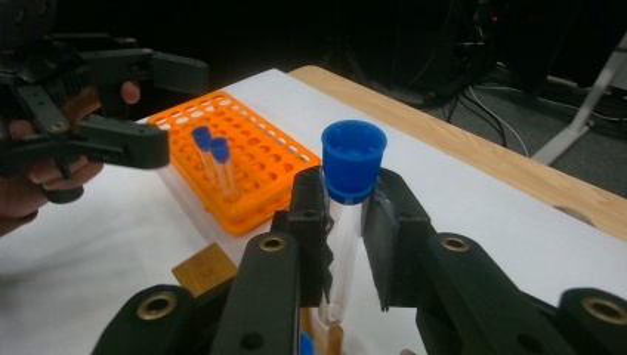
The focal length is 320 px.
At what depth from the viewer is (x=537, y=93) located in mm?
1442

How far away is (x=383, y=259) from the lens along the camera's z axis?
3.14 inches

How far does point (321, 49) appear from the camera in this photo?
1678mm

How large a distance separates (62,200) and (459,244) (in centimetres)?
27.4

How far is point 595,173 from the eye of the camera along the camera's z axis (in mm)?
1288

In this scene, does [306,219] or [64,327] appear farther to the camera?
[64,327]

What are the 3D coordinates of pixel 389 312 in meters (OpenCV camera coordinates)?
(0.066, 0.117, 0.276)

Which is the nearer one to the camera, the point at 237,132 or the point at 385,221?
the point at 385,221

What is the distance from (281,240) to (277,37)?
1479 mm

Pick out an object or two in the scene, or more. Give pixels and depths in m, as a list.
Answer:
- blue-capped tube [348, 206]: 0.080 m

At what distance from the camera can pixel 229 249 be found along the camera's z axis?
0.333m

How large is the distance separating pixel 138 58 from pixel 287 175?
0.563 ft

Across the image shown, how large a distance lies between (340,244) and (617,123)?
79.53 inches

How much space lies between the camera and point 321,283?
0.081 metres

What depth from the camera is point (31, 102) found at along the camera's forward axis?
159 millimetres

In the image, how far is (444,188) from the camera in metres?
0.383

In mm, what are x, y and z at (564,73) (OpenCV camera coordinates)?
(1414, -586, 1795)

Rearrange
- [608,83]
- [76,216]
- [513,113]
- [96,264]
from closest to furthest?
[96,264]
[76,216]
[608,83]
[513,113]
